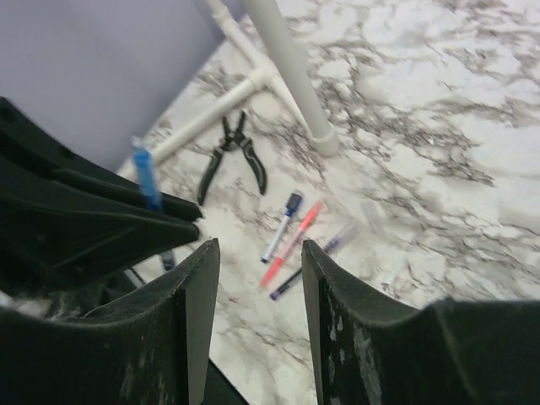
(1) Which way must the camera pan, left or right, for the blue pen at pixel (141, 156) to leave the frame without ever passing the middle?
[A] right
[B] left
Solution: A
(2) With the picture turned half a revolution, where would the gripper lie relative to the blue pen at pixel (141, 156), right or left?
[A] right
[B] left
Solution: B
(3) If the true camera distance of the blue pen at pixel (141, 156) were mistakenly recorded as the distance of the blue-capped pen at pixel (295, 200), would the recorded value for the blue-capped pen at pixel (295, 200) be too low or too high?
[A] too high
[B] too low
Solution: B
(4) Suppose the blue pen at pixel (141, 156) and the blue-capped pen at pixel (295, 200) were shifted, keeping their distances from the camera, so it looked straight through both. Which would be in front, the blue pen at pixel (141, 156) or the blue-capped pen at pixel (295, 200)?
[A] the blue-capped pen
[B] the blue pen
Solution: B
